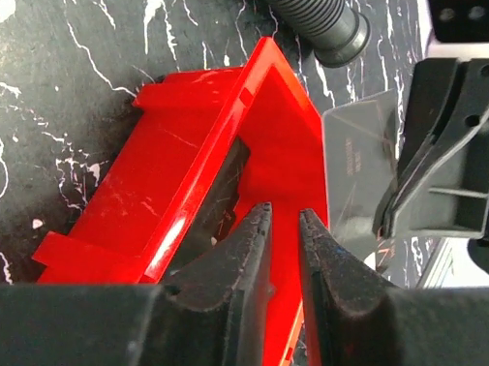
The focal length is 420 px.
the plain grey credit card horizontal side vs hand ... right
fingertip plane to the plain grey credit card (cm) ... 4
